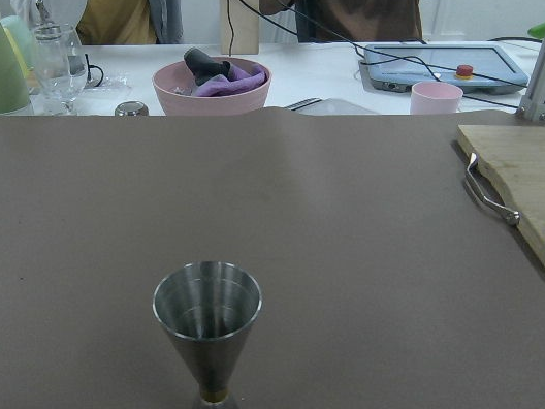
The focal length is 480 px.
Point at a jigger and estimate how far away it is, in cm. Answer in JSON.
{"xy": [207, 303], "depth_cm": 23.3}
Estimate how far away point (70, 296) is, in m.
0.37
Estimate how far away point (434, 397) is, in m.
0.29
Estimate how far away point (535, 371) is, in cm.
30.6
